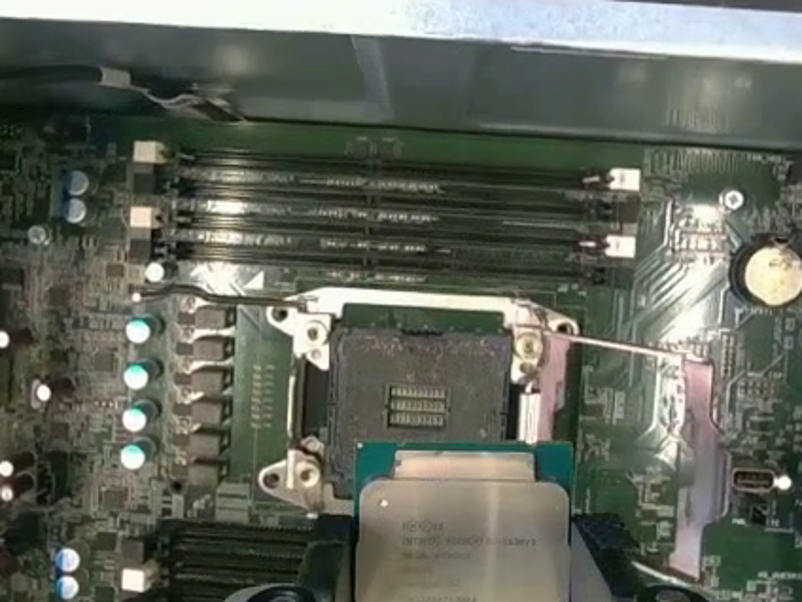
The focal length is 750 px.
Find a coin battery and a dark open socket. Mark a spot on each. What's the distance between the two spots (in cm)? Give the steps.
Coin battery: pixel (767, 273), depth ≈ 24.4 cm
Dark open socket: pixel (415, 394), depth ≈ 24.8 cm
Difference across the image ≈ 12.2 cm
Depth difference = 24.8 − 24.4 = 0.4 cm
Distance = √(difference across the image² + depth difference²) = √(12.2² + 0.4²) = 12.2 cm
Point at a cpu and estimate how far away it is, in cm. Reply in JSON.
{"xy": [462, 561], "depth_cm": 15.2}
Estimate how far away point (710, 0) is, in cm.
9.8
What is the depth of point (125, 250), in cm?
25.1
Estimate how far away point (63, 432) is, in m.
0.253
